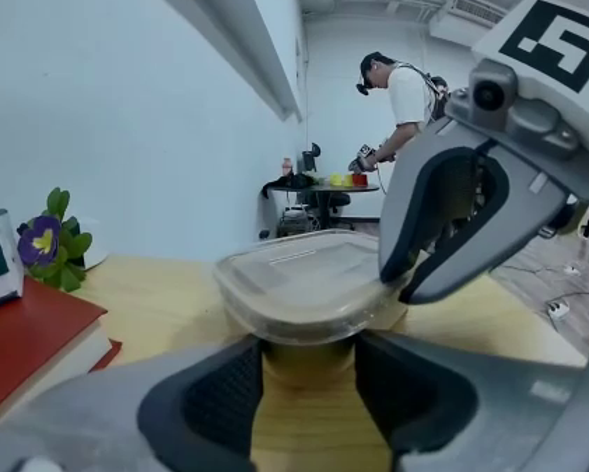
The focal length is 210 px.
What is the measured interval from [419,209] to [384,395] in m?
0.092

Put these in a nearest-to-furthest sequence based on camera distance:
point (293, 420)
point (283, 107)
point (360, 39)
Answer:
point (293, 420) < point (283, 107) < point (360, 39)

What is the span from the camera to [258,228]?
1.336m

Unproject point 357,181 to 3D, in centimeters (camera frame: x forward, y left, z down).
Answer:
(136.6, -42.6, -36.9)

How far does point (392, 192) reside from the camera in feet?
0.396

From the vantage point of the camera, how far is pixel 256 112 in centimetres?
117.9

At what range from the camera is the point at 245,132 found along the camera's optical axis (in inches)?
40.50

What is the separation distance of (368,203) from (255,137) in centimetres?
231.7

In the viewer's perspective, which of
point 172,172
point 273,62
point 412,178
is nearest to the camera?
point 412,178

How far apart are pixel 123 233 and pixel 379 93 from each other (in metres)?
3.272

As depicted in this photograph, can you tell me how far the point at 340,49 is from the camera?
2301mm

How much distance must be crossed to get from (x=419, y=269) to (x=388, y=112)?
128.38 inches

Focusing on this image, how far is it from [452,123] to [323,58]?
3321 mm

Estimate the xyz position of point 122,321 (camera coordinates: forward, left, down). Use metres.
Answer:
(0.150, 0.150, 0.076)

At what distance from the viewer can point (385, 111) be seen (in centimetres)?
254.6

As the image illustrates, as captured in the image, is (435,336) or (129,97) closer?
(435,336)

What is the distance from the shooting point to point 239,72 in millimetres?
857

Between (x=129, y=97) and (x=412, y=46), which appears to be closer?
(x=129, y=97)

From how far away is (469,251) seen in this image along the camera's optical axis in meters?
0.081

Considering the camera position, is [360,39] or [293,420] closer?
[293,420]

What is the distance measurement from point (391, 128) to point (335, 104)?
86.5cm

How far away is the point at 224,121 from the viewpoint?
77.6cm

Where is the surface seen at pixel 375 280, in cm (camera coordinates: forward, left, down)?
(10.6, -4.2, 2.4)
